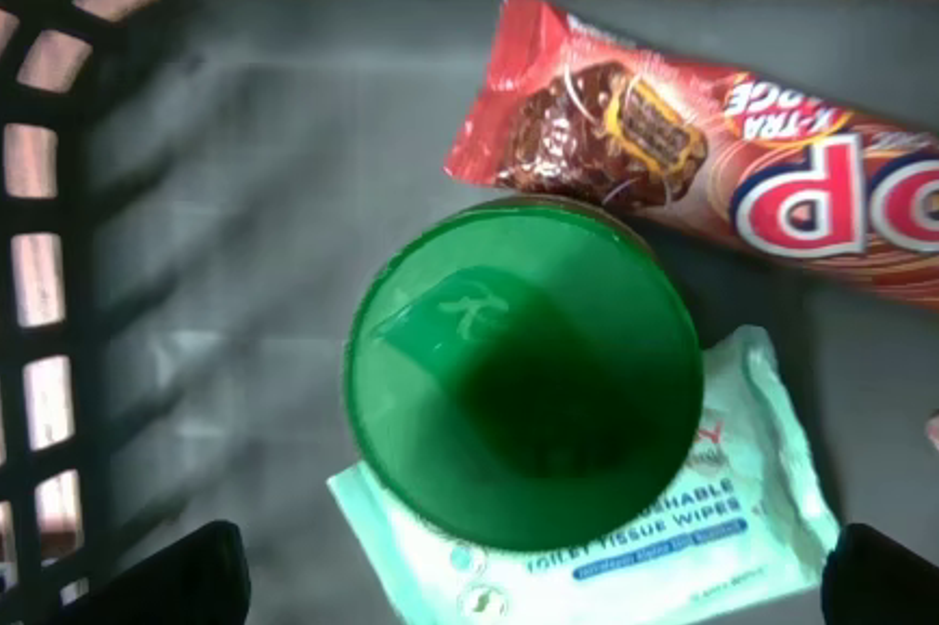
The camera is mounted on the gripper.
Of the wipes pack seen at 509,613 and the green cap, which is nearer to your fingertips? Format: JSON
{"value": "green cap"}
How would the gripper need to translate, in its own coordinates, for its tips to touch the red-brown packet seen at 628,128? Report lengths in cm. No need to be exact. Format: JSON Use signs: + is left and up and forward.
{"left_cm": -3, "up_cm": 3, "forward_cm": 12}
